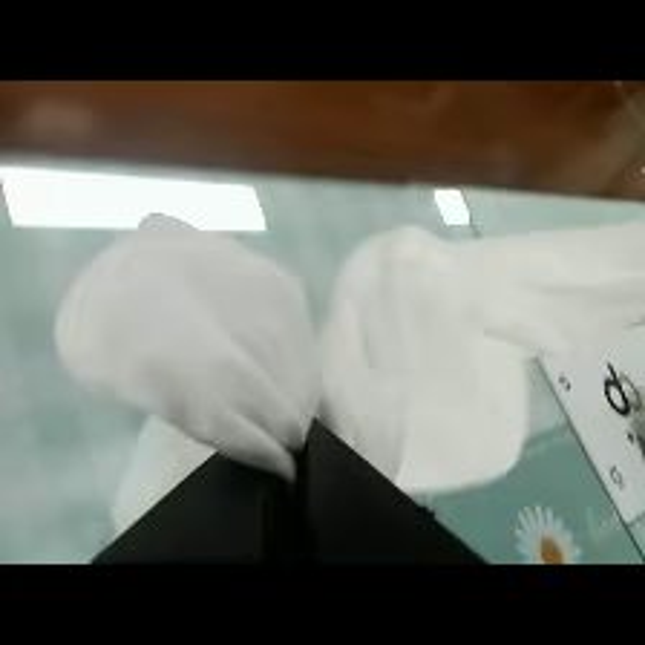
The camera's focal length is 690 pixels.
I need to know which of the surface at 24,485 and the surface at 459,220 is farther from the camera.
The surface at 459,220
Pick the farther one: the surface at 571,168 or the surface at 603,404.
The surface at 571,168
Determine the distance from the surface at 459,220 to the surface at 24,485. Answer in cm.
~75.7 cm
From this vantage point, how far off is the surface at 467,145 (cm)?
~119.8 cm
